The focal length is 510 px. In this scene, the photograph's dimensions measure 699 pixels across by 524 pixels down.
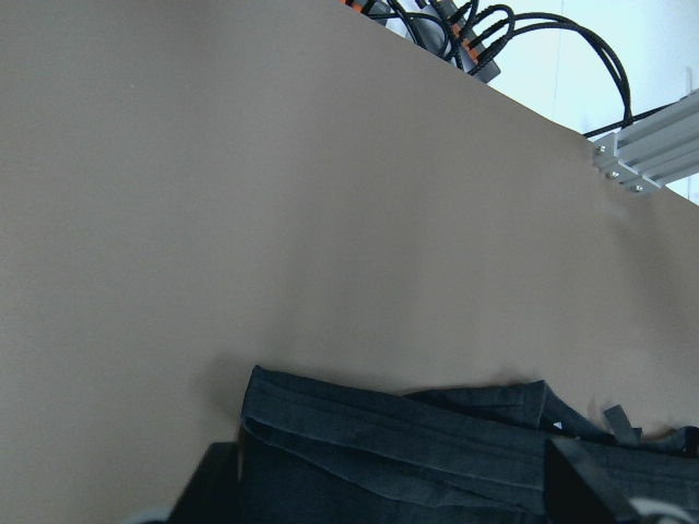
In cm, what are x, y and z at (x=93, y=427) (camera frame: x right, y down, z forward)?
(-12.6, 8.0, 24.9)

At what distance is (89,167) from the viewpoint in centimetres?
28.4

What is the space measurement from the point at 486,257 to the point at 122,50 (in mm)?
290

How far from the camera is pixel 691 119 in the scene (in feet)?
1.331

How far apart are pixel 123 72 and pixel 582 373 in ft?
1.304

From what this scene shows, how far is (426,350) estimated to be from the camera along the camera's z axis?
1.152 ft

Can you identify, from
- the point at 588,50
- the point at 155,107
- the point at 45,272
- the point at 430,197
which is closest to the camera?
the point at 45,272

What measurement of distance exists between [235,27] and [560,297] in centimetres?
32.8

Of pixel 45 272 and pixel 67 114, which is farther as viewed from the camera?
pixel 67 114

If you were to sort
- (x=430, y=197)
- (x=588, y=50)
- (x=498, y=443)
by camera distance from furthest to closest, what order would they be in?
(x=588, y=50) → (x=430, y=197) → (x=498, y=443)

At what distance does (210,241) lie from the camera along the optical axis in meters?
0.304

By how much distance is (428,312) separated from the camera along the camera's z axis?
0.361 m

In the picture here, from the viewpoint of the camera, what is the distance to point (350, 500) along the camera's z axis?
29.5 centimetres

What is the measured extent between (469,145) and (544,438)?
0.234 metres

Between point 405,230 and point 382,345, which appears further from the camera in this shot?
point 405,230

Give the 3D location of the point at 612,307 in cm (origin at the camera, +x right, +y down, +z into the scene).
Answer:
(23.4, 3.8, 45.3)

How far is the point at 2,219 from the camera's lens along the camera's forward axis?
0.847 feet

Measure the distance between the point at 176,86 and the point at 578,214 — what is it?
35.3 centimetres

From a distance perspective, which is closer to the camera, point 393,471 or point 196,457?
point 196,457

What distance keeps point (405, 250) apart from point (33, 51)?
259 mm

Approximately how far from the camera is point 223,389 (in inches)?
11.12

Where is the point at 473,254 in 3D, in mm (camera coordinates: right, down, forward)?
(96, -8, 395)

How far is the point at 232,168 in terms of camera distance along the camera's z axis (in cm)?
32.3
